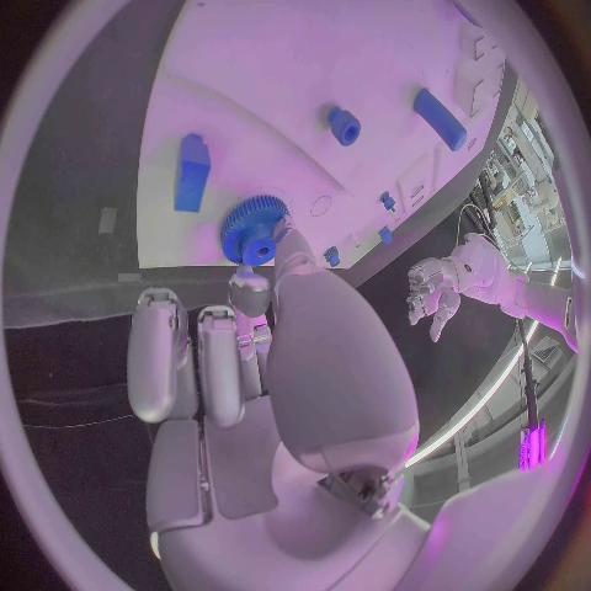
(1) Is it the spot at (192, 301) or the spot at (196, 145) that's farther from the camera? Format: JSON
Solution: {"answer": "spot at (192, 301)"}
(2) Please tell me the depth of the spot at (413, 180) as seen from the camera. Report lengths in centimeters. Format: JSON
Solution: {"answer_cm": 15.7}
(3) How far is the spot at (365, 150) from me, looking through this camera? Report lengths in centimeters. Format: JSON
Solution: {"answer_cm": 9.6}
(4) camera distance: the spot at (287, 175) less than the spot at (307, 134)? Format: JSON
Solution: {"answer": false}
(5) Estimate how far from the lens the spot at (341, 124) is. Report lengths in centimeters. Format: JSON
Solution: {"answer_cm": 6.2}
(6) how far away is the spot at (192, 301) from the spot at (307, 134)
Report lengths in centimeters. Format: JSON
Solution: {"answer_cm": 19.8}
